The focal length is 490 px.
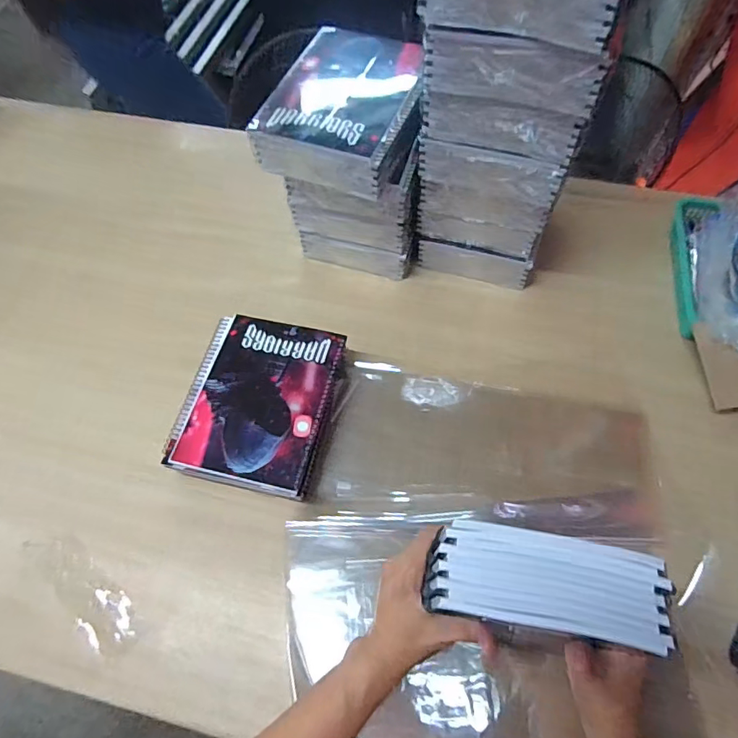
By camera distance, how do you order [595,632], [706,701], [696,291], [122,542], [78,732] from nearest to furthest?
[595,632]
[706,701]
[122,542]
[696,291]
[78,732]

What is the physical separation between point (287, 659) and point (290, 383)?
0.300 meters

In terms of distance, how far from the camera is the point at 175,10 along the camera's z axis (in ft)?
7.554

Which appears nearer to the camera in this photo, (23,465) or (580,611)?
(580,611)

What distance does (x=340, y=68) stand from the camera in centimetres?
60.0

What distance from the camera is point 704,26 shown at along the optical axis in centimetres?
167.5

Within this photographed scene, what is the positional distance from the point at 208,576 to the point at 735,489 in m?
0.622

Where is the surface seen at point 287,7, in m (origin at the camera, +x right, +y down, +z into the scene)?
(-0.375, -1.667, 2.266)

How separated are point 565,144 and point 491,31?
0.134 meters

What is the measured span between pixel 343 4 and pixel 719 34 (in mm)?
1542

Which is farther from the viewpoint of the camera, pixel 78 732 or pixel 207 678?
pixel 78 732

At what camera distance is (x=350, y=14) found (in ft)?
7.484

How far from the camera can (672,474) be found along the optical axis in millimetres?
584

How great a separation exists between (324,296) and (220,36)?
6.445ft

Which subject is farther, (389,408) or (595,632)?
(389,408)

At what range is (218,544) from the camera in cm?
57.6

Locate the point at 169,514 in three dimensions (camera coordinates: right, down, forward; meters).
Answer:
(-0.244, 0.178, 0.601)

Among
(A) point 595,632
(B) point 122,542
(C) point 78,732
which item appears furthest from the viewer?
(C) point 78,732

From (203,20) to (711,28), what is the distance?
200.4cm

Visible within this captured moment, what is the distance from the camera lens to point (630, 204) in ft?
2.595

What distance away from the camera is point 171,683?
20.32 inches

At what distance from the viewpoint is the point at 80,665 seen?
1.681 ft

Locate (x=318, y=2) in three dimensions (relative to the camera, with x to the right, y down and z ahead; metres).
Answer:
(-0.231, -1.686, 2.257)
